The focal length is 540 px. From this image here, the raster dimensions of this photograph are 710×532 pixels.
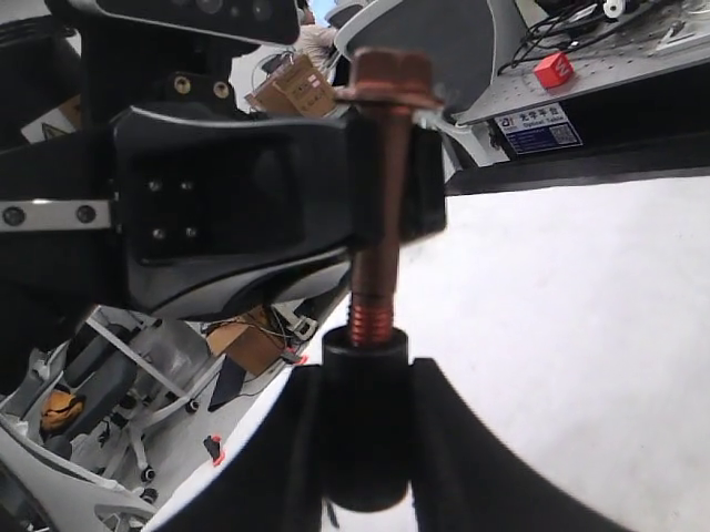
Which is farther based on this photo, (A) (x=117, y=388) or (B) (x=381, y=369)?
(A) (x=117, y=388)

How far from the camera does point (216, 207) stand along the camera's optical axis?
13.5 centimetres

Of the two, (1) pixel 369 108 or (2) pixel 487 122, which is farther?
(2) pixel 487 122

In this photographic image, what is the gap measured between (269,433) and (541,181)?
62.7 cm

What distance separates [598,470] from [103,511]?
1.074 m

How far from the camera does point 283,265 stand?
0.128 meters

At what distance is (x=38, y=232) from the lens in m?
0.151

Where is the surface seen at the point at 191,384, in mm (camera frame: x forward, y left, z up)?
(3163, 968, -818)

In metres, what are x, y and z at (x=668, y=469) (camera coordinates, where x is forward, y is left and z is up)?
(0.327, -0.184, -0.135)

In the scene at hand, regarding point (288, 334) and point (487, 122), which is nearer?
point (487, 122)

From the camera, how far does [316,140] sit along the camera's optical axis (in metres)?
0.110

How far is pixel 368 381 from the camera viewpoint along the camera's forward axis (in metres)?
0.104

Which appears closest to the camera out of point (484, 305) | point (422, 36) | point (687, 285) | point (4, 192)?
point (4, 192)

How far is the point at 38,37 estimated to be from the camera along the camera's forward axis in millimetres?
191

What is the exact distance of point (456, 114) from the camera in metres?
1.280

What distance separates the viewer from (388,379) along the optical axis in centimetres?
10.5

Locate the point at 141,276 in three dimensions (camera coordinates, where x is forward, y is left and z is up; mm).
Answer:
(152, 60, -9)

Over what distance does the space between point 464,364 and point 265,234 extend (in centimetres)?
41.5

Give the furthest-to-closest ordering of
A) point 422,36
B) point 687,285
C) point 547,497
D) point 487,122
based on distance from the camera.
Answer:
point 422,36
point 487,122
point 687,285
point 547,497

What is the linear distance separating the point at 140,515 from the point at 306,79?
1.669 meters

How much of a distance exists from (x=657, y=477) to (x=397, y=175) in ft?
1.044

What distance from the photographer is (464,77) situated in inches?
46.04

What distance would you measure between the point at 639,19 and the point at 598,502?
0.535 meters
